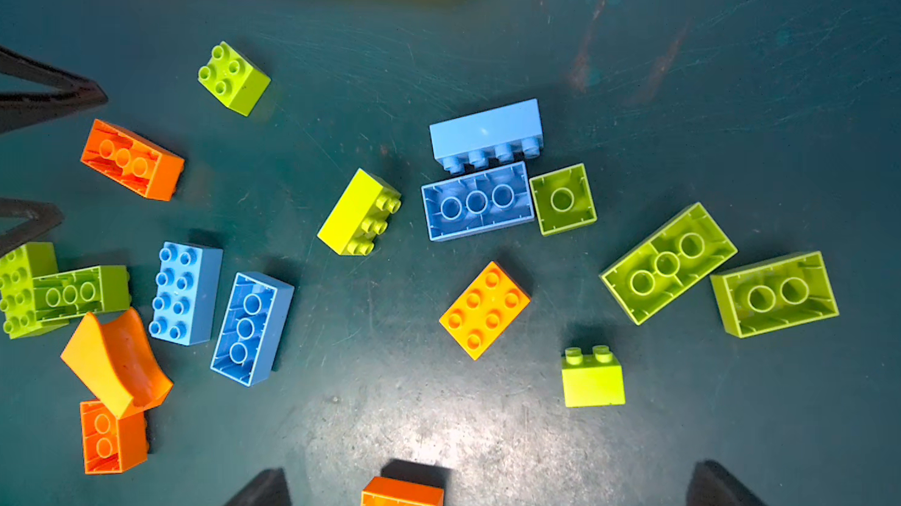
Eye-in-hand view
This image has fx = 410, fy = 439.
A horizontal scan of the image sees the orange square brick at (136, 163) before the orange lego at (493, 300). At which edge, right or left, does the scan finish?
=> Right
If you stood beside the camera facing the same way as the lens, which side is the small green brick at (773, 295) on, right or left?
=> Right
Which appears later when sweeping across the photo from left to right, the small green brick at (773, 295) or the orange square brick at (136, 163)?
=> The small green brick
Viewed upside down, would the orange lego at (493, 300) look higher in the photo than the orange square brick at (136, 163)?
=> Yes
